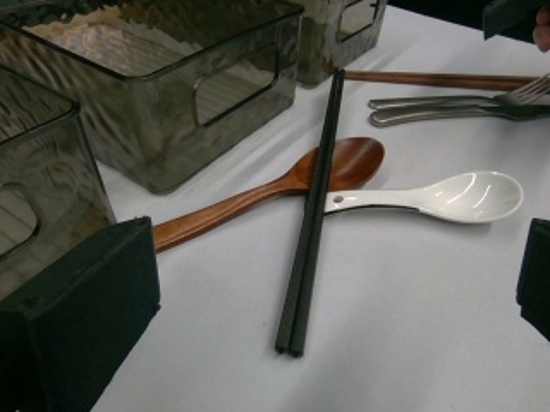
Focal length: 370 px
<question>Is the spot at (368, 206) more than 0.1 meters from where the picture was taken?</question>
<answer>yes</answer>
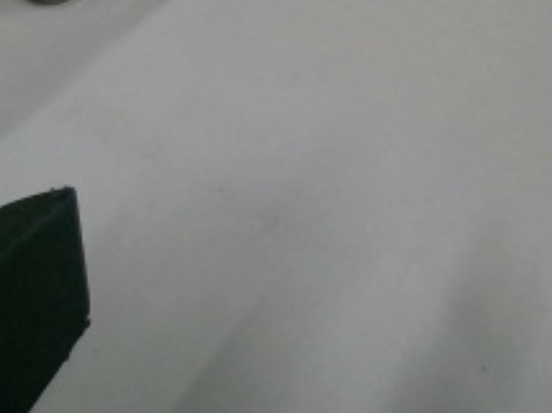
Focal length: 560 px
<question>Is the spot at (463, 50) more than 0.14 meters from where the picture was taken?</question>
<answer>yes</answer>
